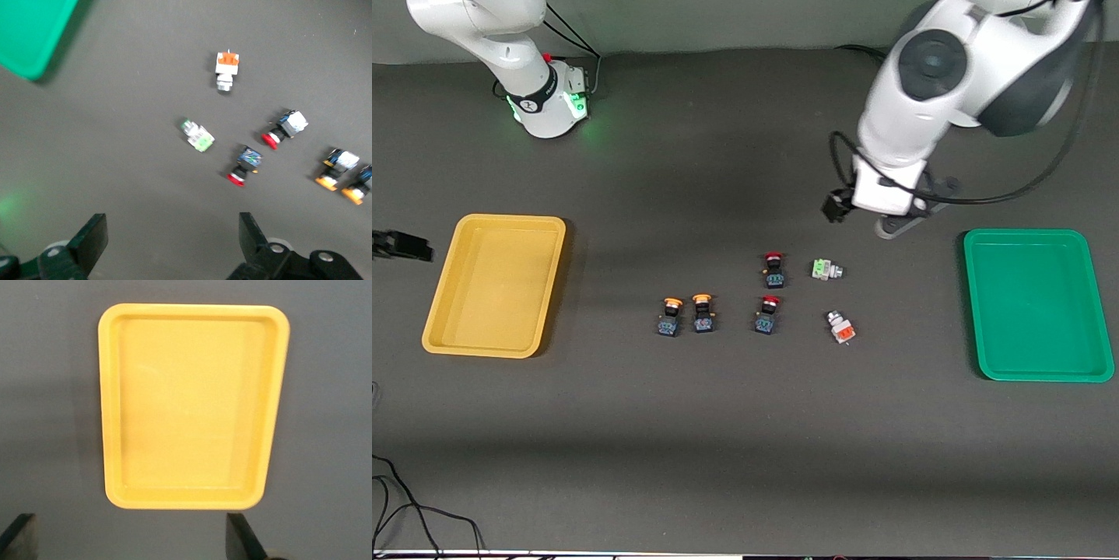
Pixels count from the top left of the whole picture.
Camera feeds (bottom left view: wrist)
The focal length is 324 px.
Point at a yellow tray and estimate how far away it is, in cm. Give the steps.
Position in the image: (194, 406)
Endpoints: (100, 406), (277, 407)
Span in pixels = sqrt((277 - 100)^2 + (407 - 406)^2) = 177 px
Real span ≈ 26.9 cm
Depth = focal length * real span / span in pixels = 324 * 26.9 / 177 = 49.2 cm
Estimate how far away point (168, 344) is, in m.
0.48
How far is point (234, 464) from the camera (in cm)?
55.3
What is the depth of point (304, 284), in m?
0.45
